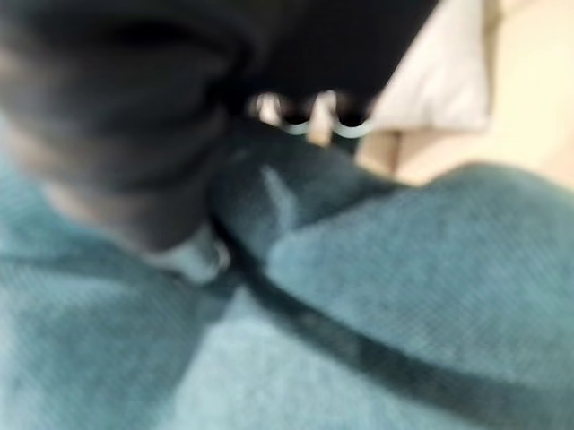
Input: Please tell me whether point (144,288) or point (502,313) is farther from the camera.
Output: point (144,288)
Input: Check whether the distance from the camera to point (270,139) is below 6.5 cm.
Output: no
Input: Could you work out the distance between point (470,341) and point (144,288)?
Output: about 10 cm
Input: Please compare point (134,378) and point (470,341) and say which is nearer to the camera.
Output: point (470,341)
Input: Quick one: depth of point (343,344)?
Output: about 9 cm
